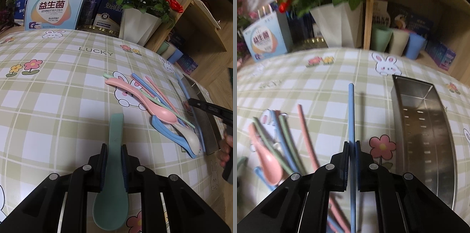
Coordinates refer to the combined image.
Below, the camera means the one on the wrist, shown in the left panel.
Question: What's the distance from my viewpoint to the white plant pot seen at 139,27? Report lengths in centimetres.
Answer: Depth: 31.8 cm.

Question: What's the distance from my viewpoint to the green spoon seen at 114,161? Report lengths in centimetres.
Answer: Depth: 11.4 cm.

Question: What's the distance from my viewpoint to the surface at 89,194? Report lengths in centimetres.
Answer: Depth: 9.5 cm.

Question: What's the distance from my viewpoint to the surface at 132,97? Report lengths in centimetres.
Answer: Depth: 19.8 cm.

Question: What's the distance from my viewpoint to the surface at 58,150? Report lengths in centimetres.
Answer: Depth: 10.8 cm.

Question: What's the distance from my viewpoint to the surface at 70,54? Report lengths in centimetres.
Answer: Depth: 20.4 cm.

